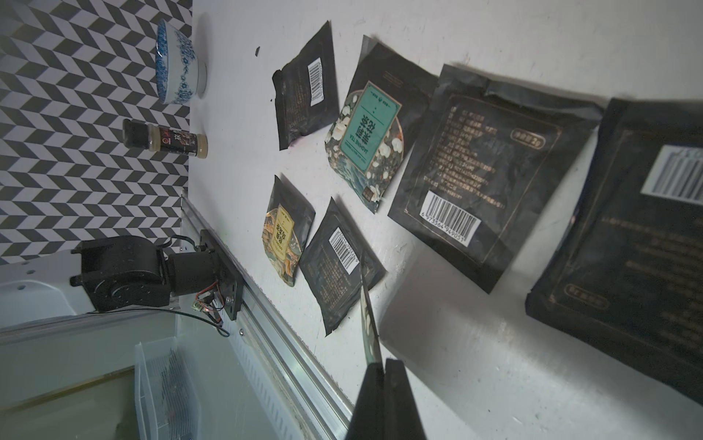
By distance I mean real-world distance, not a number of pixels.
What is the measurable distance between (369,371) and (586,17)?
15.0 cm

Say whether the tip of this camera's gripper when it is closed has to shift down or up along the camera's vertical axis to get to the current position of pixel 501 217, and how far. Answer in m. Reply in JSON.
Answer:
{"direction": "up", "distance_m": 0.056}

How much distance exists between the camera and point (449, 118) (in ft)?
0.435

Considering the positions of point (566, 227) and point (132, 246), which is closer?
point (566, 227)

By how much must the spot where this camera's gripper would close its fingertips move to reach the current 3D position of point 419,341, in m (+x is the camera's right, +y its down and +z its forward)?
(0.031, 0.015, 0.059)

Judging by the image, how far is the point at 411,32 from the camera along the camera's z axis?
0.495ft

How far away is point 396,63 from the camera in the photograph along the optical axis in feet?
0.512

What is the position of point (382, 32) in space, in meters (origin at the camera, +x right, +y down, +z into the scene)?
(0.009, -0.125, 0.165)

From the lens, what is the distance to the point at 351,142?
0.183 m

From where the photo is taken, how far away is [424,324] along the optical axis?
0.497 ft

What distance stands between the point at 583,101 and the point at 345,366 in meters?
0.215

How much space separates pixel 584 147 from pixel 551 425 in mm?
114

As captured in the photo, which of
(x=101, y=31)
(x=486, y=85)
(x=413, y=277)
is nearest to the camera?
(x=486, y=85)

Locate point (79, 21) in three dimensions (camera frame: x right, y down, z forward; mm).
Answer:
(-481, -322, 410)

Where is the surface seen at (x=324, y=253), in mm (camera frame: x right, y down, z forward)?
(-38, 19, 211)

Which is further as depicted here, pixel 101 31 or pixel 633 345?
pixel 101 31

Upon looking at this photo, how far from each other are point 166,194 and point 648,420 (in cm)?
76.6

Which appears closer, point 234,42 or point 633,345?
point 633,345

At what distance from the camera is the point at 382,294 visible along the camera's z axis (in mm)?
173

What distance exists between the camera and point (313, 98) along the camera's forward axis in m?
0.216

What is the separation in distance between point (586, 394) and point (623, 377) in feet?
0.050

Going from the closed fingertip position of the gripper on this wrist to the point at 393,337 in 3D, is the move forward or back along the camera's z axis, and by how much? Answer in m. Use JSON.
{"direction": "forward", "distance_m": 0.073}

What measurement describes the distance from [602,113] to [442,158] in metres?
0.065

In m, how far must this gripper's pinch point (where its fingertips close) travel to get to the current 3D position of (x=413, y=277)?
0.070

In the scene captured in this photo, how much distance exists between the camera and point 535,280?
11.2cm

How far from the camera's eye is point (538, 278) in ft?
0.366

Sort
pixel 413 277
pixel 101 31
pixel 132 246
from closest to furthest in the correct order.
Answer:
pixel 413 277 < pixel 132 246 < pixel 101 31
